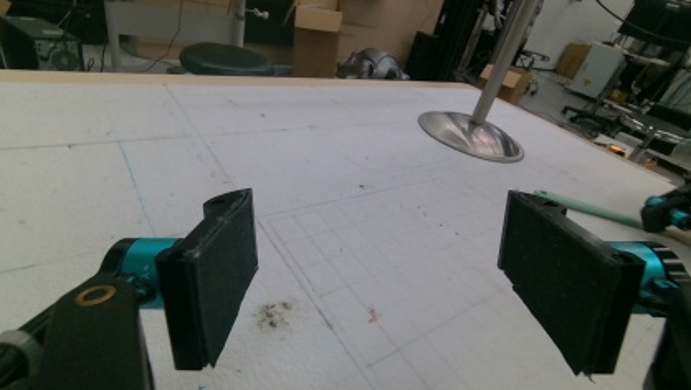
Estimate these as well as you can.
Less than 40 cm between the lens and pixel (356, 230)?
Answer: Yes.
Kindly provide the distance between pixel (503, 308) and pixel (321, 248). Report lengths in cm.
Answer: 12.4
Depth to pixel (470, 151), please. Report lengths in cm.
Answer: 43.8
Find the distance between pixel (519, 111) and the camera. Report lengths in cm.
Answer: 67.6
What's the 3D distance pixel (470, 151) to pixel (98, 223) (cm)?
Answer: 38.2
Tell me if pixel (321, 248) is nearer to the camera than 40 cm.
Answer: Yes.
